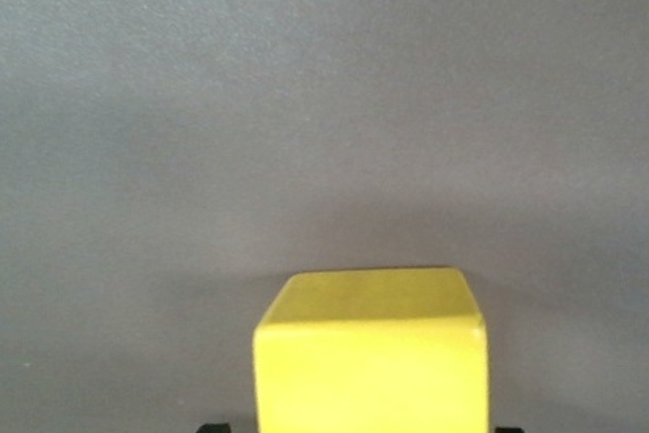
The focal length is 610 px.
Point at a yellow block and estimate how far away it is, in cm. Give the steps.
Position in the image: (369, 358)
Opposite edges: (257, 404), (487, 395)
Span in the image = sqrt((487 - 257)^2 + (404 - 395)^2) = 230 px
Actual span: about 4.8 cm
Distance = focal length * actual span / span in the image = 610 * 4.8 / 230 = 12.7 cm
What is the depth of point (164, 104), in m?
0.165
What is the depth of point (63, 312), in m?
0.174
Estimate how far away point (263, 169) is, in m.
0.168
